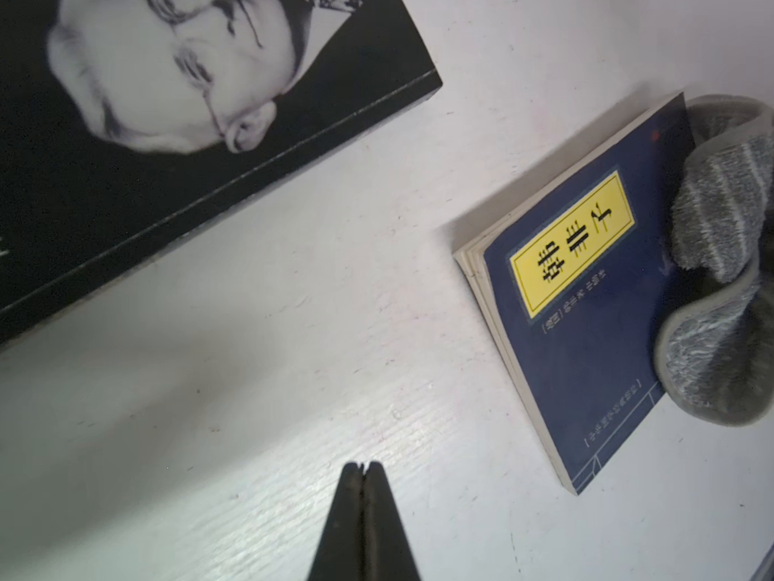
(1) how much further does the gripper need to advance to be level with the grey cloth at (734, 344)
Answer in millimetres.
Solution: Around 117 millimeters to go.
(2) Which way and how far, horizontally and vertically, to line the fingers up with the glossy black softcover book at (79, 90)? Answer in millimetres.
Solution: That's 83 millimeters left and 82 millimeters up.
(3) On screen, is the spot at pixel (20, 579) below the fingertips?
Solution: Yes.
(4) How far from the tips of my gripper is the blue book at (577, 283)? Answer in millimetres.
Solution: About 152 millimeters straight-line.
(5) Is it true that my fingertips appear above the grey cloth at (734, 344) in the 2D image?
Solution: No.
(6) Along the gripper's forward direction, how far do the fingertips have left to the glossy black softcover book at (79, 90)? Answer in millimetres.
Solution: I'd say 57 millimeters.
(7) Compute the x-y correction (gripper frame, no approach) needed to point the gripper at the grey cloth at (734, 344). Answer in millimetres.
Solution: It's 220 millimeters right and 50 millimeters down.
